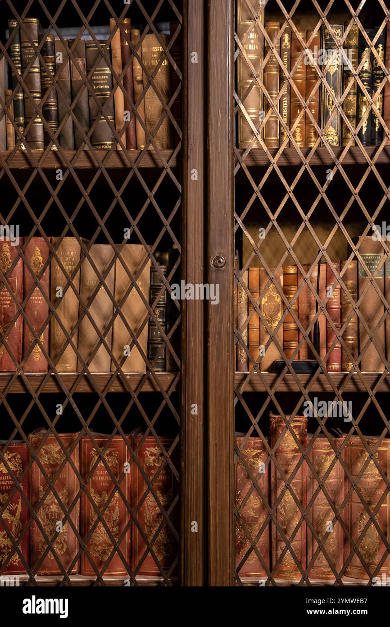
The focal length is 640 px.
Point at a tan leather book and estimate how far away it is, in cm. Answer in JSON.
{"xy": [65, 303], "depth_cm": 115.5}
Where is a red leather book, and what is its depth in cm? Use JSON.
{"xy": [100, 500], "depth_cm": 114.4}
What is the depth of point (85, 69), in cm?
115.3
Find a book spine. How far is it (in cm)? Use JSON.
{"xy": [251, 507], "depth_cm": 112.9}
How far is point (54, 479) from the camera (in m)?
1.13
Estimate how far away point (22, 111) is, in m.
1.15
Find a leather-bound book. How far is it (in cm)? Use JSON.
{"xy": [288, 501], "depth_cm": 113.0}
